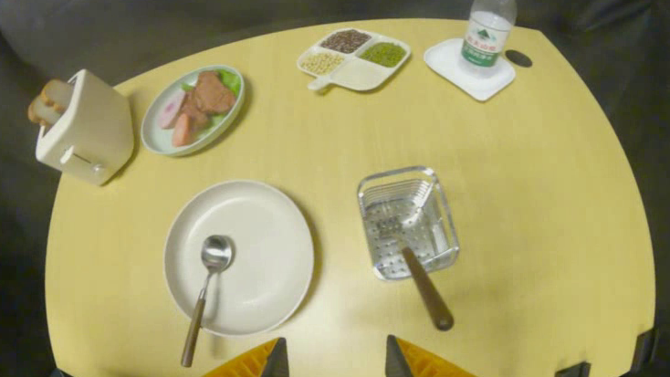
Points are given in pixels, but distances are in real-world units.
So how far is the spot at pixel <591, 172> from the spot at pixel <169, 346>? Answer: 68.1 cm
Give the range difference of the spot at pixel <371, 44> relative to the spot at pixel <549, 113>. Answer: 9.4 cm
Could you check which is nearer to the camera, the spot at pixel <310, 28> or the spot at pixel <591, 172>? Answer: the spot at pixel <591, 172>
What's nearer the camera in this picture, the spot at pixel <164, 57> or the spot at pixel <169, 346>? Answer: the spot at pixel <169, 346>
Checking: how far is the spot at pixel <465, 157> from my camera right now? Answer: 37.1 cm
